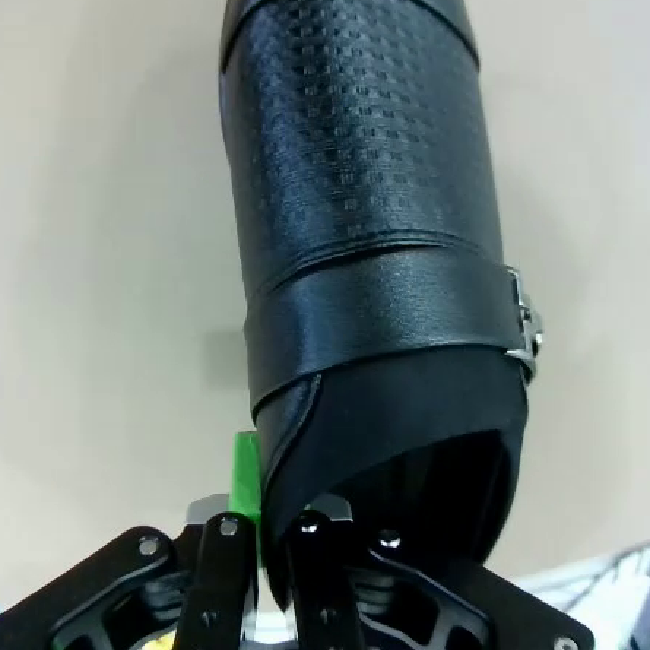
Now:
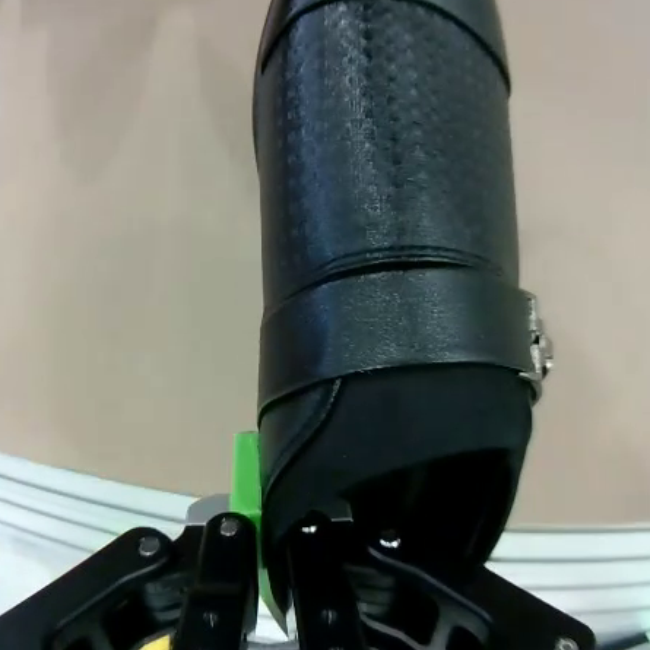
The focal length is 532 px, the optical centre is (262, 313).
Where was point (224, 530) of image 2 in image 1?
on the gripper
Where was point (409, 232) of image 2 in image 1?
moved
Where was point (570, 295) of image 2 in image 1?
[65, 447]
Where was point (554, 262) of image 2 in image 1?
[39, 420]
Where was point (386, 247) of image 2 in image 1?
moved
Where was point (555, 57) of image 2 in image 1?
out of view
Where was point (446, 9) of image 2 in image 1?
moved
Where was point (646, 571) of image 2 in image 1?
hidden
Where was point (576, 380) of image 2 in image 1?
[102, 516]
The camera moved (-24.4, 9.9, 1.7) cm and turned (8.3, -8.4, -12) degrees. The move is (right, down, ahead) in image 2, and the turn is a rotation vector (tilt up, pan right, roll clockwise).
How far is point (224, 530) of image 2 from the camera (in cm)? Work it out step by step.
Same point in image 1: it moves with the camera, so can't triangulate
Depth ≈ 10.3 cm
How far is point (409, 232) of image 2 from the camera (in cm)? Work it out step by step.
Same point in image 1: it moved, so can't triangulate
Depth ≈ 10.0 cm
